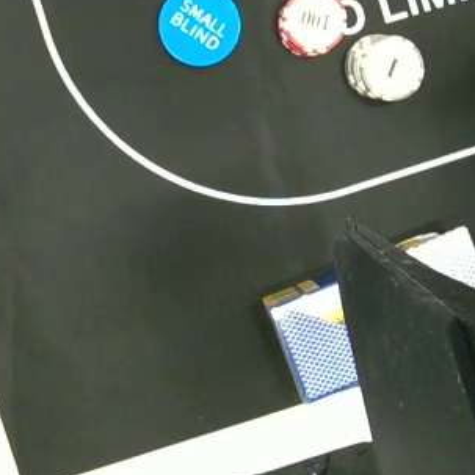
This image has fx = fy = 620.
A gripper closing on the white chip at column 384, row 68 needs an opening of about 4.8 centimetres.
Measured point to point, the white chip at column 384, row 68 and the red chip at column 311, row 21 are 5.3 centimetres apart.
